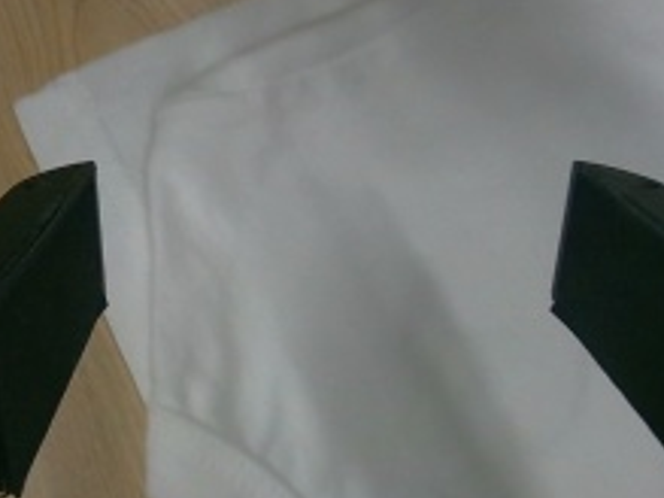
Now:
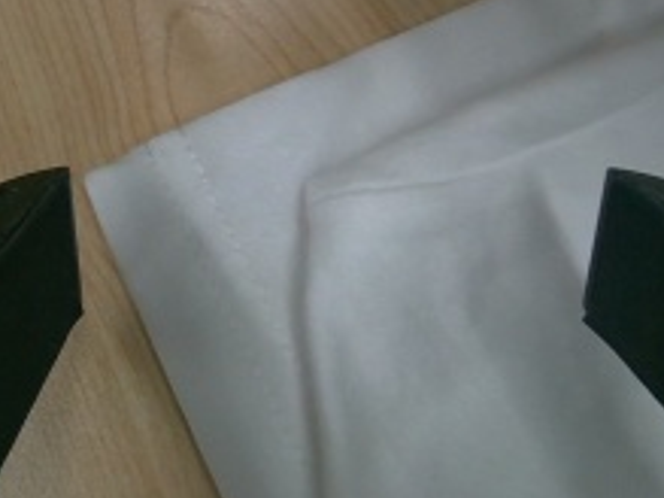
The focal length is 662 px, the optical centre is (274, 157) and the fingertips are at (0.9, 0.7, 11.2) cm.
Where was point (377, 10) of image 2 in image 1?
out of view
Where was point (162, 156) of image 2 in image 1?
[65, 87]
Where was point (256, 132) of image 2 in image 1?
[130, 70]
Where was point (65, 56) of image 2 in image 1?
[5, 28]
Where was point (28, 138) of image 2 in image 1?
out of view
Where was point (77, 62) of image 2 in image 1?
[13, 32]
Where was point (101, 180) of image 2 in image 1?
[25, 104]
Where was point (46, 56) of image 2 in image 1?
out of view
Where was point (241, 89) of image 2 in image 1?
[122, 43]
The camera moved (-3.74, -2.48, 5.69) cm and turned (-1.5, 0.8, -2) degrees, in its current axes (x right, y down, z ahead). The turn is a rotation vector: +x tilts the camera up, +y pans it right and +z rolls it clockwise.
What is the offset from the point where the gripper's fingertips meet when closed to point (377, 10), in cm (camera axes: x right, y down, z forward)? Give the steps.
Match in image 1: out of view, so can't triangulate
Estimated depth ≈ 13.4 cm
Right of the camera = (x − centre x) × depth / focal length = (377 − 274) × 13.4 / 662 = 2.1 cm
Down from the camera = (y − centre y) × depth / focal length = (10 − 157) × 13.4 / 662 = -3.0 cm
Offset = (right, down, depth) − fingertips = (2.1, -3.0, 13.4) − (0.9, 0.7, 11.2) = (1.2, -3.7, 2.2) cm
If I closed now, would that point be between the fingertips? no
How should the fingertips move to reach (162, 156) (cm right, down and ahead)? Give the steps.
Match in image 1: (65, 87)
Lens distortion: small
Without the rotation = (65, 87) rotated by (1.5, -0.8, 2) degrees = (57, 62)
Shift in x = 57 − 162 = -105 px
Pixels from centre = 57 − 274 = -217 px
Depth = (focal length × move right − pixels from centre × move ahead) / shift = (662 × (-3.74) − (-217) × 5.69) / (-105) = (-2475.88 − (-1234.73)) / (-105) = -1241.15 / (-105) = 11.8 cm
Right of the camera = (x − centre x) × depth / focal length = (162 − 274) × 11.8 / 662 = -2.0 cm
Down from the camera = (y − centre y) × depth / focal length = (156 − 157) × 11.8 / 662 = 0.0 cm
Offset = (right, down, depth) − fingertips = (-2.0, 0.0, 11.8) − (0.9, 0.7, 11.2) = (-2.9, -0.7, 0.6) cm
If I closed now, would that point be between the fingertips? maybe
